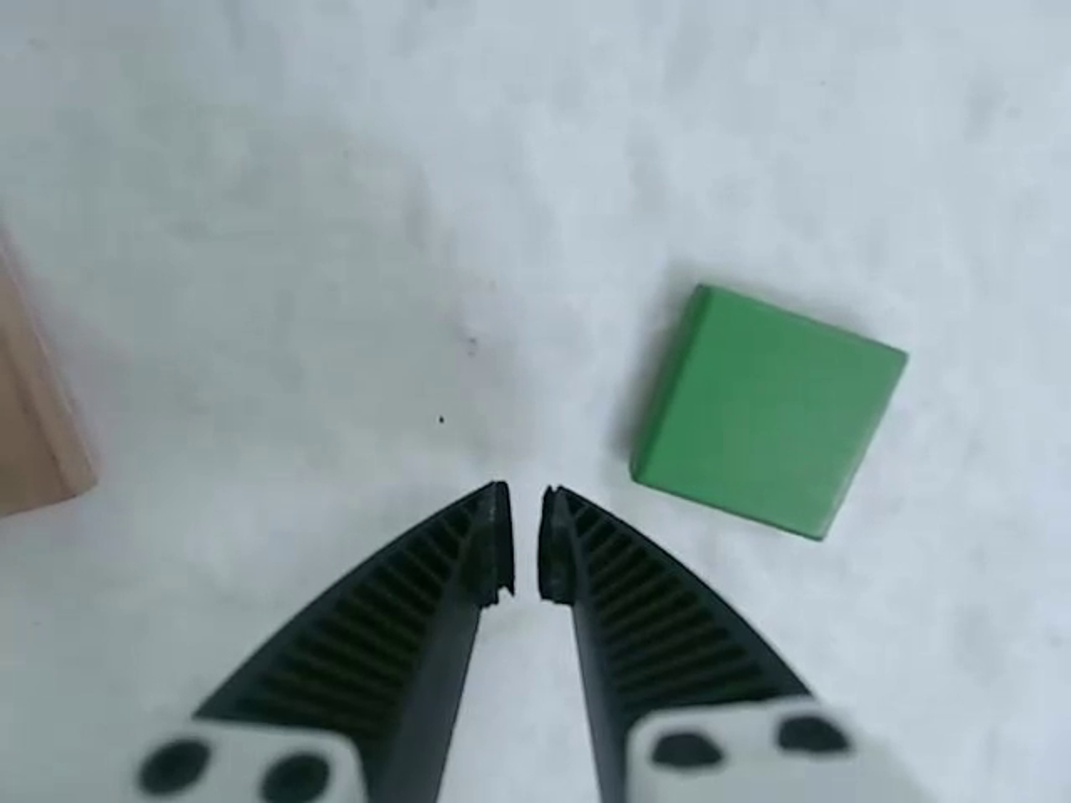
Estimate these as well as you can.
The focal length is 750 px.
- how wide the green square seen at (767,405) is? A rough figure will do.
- The green square seen at (767,405) is roughly 4cm across.
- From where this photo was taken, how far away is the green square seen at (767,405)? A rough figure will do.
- From where the picture was taken, the green square seen at (767,405) is about 13cm away.
